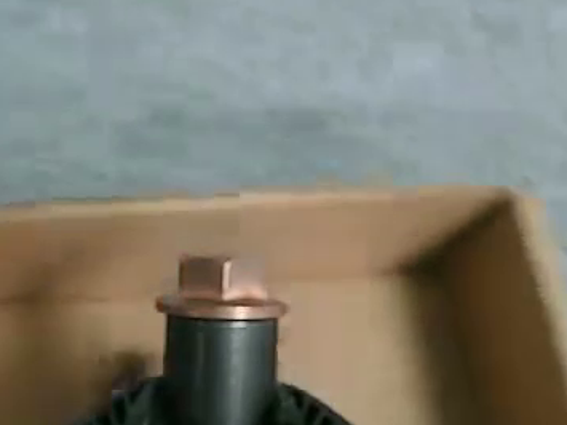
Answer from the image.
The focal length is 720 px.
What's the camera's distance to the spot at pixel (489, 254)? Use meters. 0.191 meters
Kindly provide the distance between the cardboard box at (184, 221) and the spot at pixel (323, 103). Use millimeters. 89 millimeters
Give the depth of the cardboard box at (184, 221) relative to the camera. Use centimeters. 17.2 centimeters
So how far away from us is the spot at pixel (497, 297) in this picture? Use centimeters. 18.9 centimeters
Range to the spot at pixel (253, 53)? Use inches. 9.8 inches
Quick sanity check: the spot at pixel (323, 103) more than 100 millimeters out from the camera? yep
